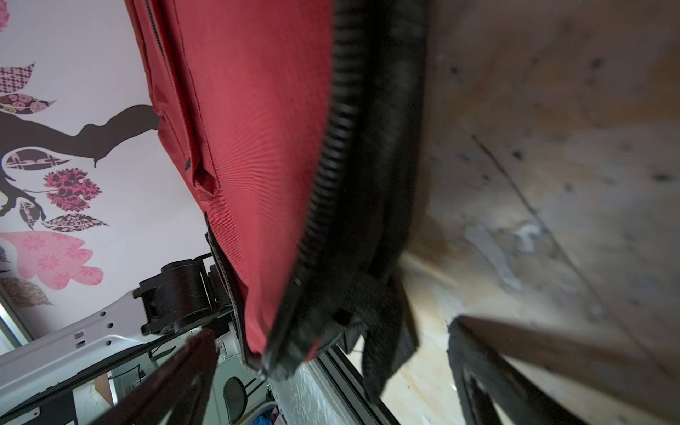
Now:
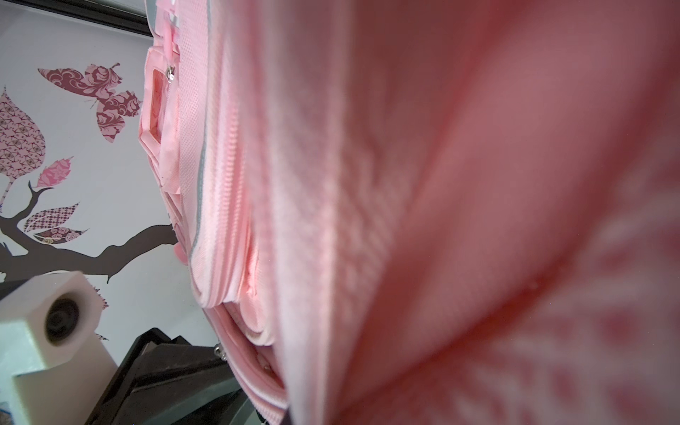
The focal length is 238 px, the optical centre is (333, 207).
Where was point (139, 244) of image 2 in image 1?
[122, 126]
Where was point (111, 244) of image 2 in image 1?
[89, 123]
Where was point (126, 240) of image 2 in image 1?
[107, 120]
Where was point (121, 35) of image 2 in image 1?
out of view
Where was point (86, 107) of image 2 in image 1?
out of view
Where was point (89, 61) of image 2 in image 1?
out of view
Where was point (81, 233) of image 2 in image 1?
[48, 104]
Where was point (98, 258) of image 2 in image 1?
[77, 137]
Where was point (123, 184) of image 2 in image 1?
[87, 43]
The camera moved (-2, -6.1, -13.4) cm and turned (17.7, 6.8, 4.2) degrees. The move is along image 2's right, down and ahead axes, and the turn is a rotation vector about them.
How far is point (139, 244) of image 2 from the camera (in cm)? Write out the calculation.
Match in image 1: (122, 126)
Lens distortion: small
Without the rotation = (122, 126) rotated by (-17.7, -6.8, -4.2) degrees = (75, 215)
Shift in x = 75 - 139 = -64 px
Pixels from centre = 75 - 333 = -258 px
Depth = (focal length * move right - pixels from centre * move ahead) / shift = (238 * (-2) - (-258) * (-13.4)) / (-64) = (-476 - 3457.2) / (-64) = -3933.2 / (-64) = 61.5 cm
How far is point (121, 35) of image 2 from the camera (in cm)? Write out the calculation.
Match in image 1: out of view, so can't triangulate
Depth ≈ 60.5 cm
